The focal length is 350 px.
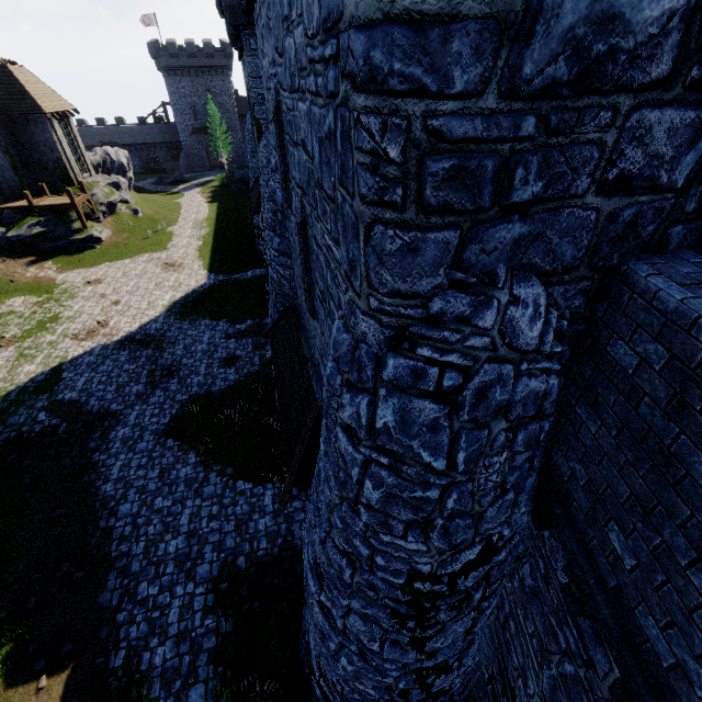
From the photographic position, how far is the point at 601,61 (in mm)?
2041

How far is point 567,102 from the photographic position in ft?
6.97

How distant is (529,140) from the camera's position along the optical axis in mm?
2201

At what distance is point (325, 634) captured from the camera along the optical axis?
600 cm

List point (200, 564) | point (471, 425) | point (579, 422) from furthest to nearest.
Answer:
point (200, 564) > point (579, 422) > point (471, 425)

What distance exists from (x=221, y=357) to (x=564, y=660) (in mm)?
17909

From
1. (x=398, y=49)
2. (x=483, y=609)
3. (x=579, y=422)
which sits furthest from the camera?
(x=483, y=609)

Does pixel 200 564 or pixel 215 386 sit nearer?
pixel 200 564

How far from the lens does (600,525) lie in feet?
10.6

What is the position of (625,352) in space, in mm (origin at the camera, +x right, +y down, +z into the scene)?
(2267, 14, 2896)

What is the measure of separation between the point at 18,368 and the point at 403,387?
23101 millimetres

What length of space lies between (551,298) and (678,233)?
118cm

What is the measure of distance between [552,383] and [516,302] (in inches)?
41.1

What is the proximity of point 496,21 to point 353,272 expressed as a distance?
5.90 ft

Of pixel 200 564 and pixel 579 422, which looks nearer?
pixel 579 422

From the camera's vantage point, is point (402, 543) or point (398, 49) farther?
point (402, 543)

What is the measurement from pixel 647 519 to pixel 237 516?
472 inches

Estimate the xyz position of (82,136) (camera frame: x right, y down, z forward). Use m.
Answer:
(-44.01, -35.19, 57.59)

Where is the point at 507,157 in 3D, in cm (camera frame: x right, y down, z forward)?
(99, -123, 223)

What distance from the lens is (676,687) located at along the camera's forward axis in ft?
8.07

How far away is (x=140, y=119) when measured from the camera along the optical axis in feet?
202

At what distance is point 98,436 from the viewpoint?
14859mm

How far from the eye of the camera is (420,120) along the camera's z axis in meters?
2.03
